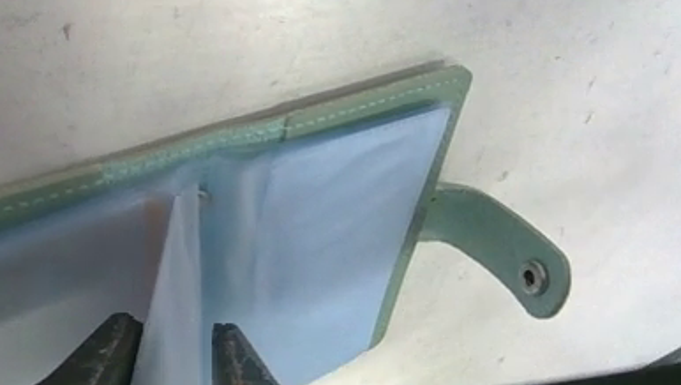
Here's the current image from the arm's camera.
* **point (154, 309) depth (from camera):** 16.4 centimeters
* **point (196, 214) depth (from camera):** 16.6 centimeters
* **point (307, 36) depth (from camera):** 16.6 centimeters
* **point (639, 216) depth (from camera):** 36.1 centimeters
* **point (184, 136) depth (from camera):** 15.7 centimeters
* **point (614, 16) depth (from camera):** 24.6 centimeters
